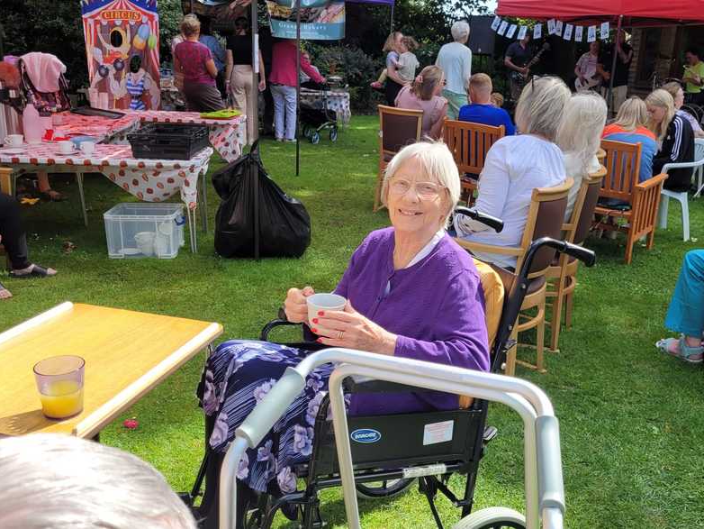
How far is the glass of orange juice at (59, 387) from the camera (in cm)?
178.4
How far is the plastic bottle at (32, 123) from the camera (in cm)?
523.8
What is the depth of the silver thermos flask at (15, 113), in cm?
525.4
